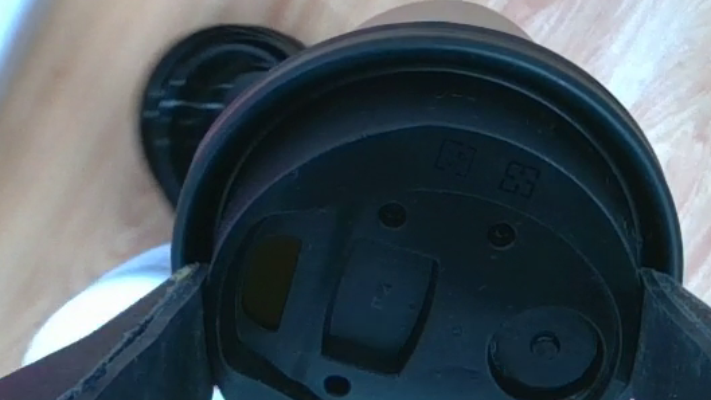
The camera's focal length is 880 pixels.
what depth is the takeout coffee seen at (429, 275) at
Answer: about 14.0 centimetres
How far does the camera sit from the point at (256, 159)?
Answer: about 14.2 centimetres
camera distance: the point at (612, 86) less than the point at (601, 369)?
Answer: nope
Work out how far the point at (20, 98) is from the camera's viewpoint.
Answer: about 45.8 centimetres
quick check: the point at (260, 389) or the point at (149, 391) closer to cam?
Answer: the point at (149, 391)
